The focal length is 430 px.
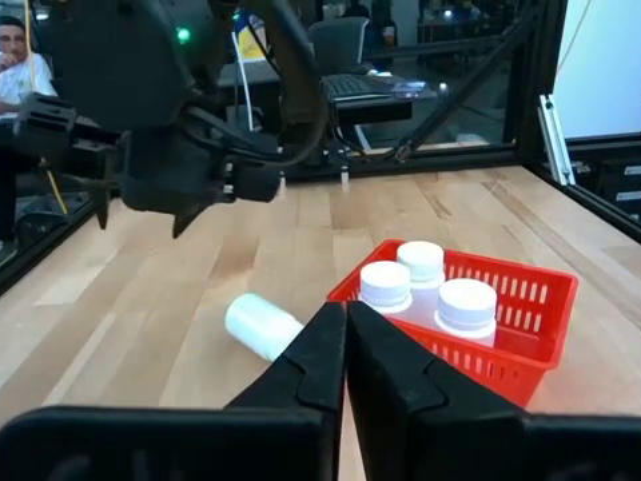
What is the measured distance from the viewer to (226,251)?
0.529 meters

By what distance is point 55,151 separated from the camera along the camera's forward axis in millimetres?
264

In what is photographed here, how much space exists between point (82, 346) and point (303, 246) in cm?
26.6

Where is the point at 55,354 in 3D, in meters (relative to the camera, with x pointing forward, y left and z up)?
(0.363, 0.234, -0.101)

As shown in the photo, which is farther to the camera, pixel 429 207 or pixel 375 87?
pixel 375 87

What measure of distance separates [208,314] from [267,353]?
11.1 centimetres

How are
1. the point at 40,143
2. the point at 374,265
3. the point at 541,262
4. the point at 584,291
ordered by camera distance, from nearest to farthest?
the point at 40,143 < the point at 374,265 < the point at 584,291 < the point at 541,262

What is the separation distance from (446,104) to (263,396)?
77.5 cm

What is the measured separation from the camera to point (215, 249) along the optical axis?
0.538m

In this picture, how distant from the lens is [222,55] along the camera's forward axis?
0.708ft

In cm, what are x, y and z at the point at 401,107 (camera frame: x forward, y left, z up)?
(110.2, -20.0, 33.2)

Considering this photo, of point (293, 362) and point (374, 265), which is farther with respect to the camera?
point (374, 265)

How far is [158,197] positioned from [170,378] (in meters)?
0.159

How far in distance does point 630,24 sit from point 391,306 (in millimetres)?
736

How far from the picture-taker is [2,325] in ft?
1.333

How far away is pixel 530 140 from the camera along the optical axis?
0.750 m

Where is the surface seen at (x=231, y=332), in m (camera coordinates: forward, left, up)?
(0.350, 0.073, -0.075)

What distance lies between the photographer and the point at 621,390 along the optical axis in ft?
1.003

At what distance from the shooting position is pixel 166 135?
243mm

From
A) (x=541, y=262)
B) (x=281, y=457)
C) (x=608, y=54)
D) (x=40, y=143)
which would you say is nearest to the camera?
(x=281, y=457)

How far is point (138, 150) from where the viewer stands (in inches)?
9.33

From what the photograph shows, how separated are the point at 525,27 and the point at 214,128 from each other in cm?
62.9

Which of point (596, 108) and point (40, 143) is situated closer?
point (40, 143)
